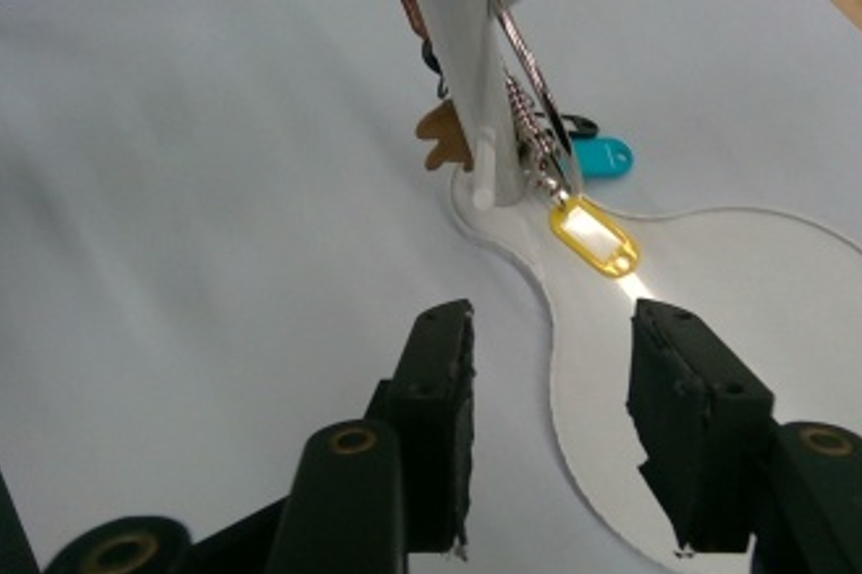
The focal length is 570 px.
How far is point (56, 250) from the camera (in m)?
0.326
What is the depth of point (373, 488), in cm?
6.1
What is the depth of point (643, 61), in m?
0.302
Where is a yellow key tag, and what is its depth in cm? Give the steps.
Location: (593, 237)
Edge pixels: (558, 204), (633, 270)
Size in pixels = sqrt((633 - 558)^2 + (270 - 204)^2) = 100 px
Actual size: about 4.9 cm
Distance = focal length * actual size / size in pixels = 570 * 4.9 / 100 = 27.9 cm
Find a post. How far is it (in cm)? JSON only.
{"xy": [472, 90], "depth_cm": 19.0}
